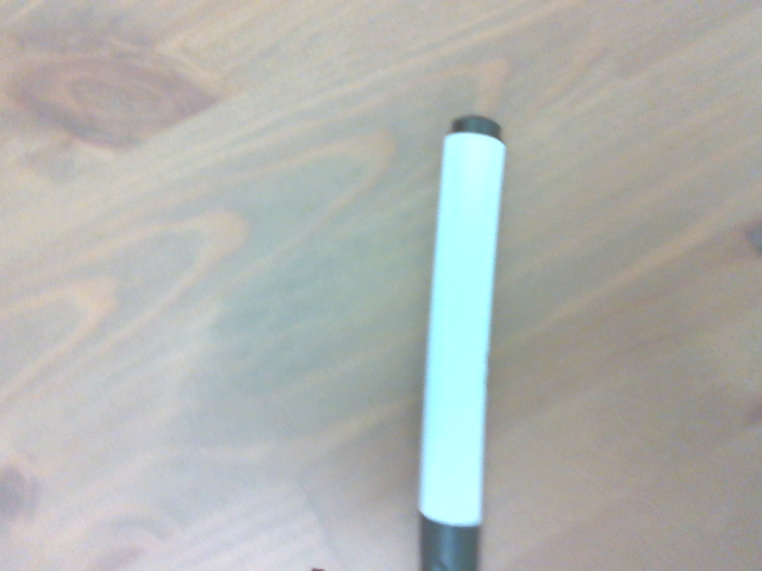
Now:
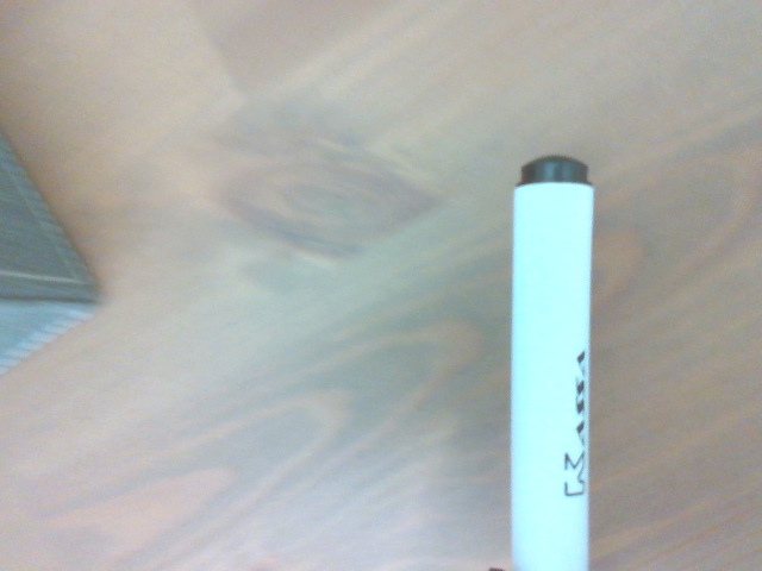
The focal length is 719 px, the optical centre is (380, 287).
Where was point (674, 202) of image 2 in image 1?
[426, 107]
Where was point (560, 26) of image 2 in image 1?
out of view
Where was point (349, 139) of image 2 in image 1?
[137, 39]
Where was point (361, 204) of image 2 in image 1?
[147, 99]
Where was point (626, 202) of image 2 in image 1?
[386, 106]
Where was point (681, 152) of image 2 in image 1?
[432, 64]
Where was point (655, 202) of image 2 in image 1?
[410, 107]
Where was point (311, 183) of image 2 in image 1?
[100, 78]
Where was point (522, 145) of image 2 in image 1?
[295, 51]
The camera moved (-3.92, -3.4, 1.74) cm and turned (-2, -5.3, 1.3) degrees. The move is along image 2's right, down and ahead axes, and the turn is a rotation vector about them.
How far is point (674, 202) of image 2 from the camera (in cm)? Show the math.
Same point in image 1: (426, 107)
Lens distortion: small
With the camera's turn undone = (426, 107) rotated by (2, 5.3, -1.3) degrees = (490, 76)
Disparity in x = 490 - 674 = -184 px
Pixels from centre = 490 - 380 = 110 px
Depth = (focal length * move right - pixels from centre * move ahead) / disparity = (719 * (-3.92) - 110 * 1.74) / (-184) = (-2818.48 - 191.4) / (-184) = -3009.88 / (-184) = 16.4 cm
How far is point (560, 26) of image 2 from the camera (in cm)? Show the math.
Same point in image 1: out of view, so can't triangulate
Depth ≈ 16.8 cm
